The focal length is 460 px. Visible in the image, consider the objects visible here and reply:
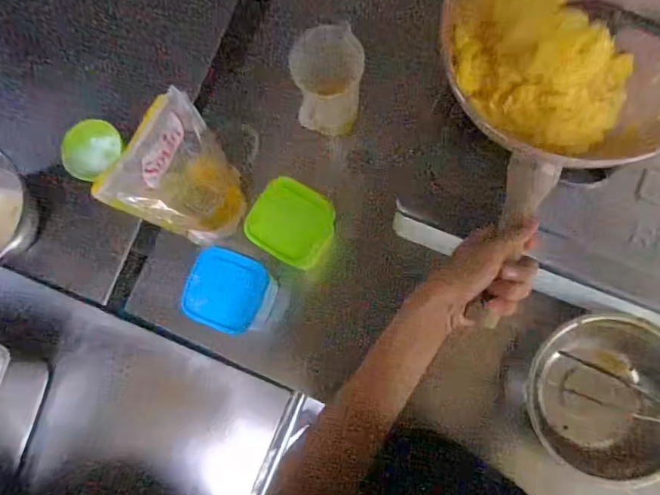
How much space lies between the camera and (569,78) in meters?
0.52

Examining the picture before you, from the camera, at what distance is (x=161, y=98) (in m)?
0.48

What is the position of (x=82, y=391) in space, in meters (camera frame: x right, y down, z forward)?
(-0.414, 0.244, 0.765)

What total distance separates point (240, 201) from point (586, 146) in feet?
1.51

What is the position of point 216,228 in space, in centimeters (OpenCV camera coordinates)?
(-16.6, -2.4, 69.0)

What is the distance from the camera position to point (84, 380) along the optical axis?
2.516 feet

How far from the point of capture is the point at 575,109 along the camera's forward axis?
20.73 inches

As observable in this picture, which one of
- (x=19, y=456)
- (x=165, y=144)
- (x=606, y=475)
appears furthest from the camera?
(x=19, y=456)

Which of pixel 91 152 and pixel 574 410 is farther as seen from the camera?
pixel 91 152

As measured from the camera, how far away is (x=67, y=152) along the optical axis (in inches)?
27.90

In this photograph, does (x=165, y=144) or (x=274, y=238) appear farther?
(x=274, y=238)

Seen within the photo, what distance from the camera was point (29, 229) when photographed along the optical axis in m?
0.69

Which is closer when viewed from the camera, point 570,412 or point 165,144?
point 165,144

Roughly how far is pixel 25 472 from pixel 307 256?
0.56 m

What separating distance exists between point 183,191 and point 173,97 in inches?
4.76

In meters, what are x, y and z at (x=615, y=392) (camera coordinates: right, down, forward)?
(0.393, 0.200, 0.604)

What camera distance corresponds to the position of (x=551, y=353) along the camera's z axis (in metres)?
0.63

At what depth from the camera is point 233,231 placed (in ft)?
2.31

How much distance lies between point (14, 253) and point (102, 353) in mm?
209

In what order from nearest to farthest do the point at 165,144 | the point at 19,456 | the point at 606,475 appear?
the point at 165,144 → the point at 606,475 → the point at 19,456

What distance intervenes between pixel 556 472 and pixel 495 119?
0.48m

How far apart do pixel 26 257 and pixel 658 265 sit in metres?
0.86

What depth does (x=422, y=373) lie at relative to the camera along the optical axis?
0.45 meters
